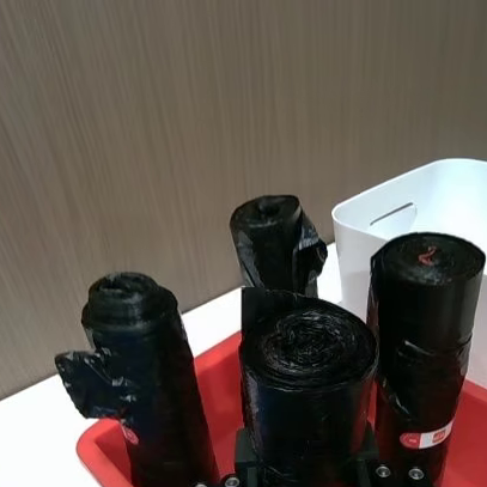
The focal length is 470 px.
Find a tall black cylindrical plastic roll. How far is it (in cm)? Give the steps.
Position in the image: (135, 379)
Edge pixels: (86, 416), (196, 384)
Apparent span = sqrt((196 - 86)**2 + (416 - 384)**2) = 115 px
True span ~ 5.0 cm
Distance = focal length * true span / apparent span = 470 * 5.0 / 115 = 20.4 cm
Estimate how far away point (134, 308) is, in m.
0.194
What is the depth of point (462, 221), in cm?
47.7
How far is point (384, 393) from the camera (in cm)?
22.1
